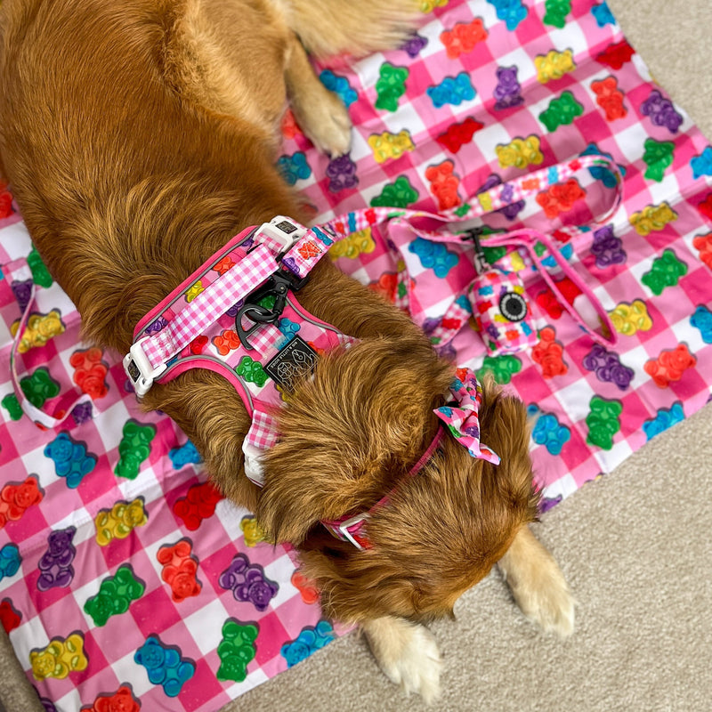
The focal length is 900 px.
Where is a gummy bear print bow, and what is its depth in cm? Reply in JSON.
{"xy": [466, 416], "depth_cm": 83.7}
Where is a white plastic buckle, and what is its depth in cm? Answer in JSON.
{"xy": [141, 368], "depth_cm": 89.2}
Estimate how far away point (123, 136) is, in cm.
98.5
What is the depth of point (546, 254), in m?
1.235
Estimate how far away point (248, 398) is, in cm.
88.1
